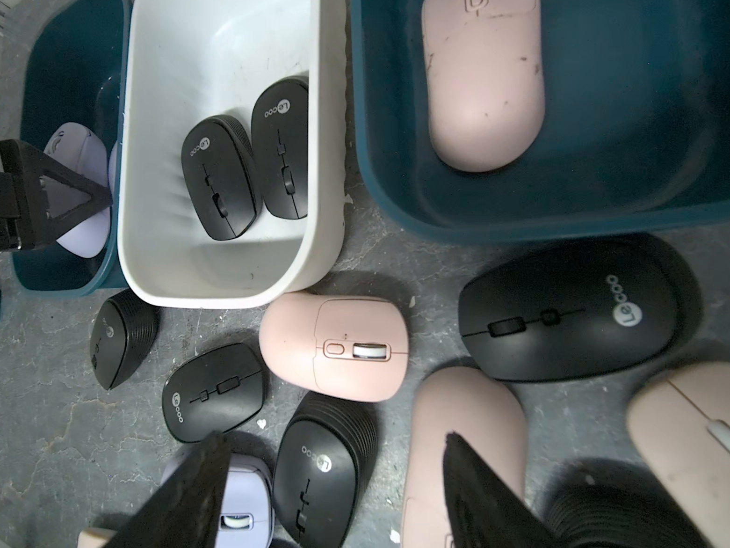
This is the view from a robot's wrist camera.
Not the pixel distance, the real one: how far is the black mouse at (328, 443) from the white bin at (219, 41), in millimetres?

312

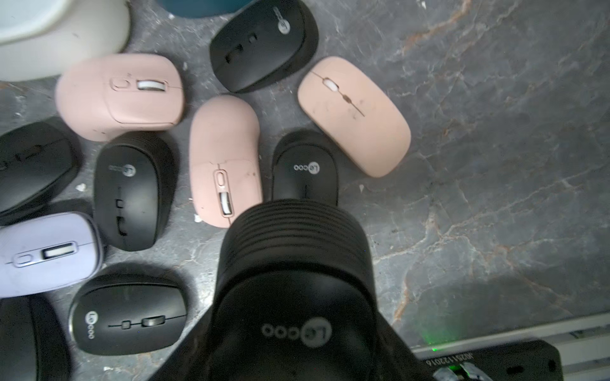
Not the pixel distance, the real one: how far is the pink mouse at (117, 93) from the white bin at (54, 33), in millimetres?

45

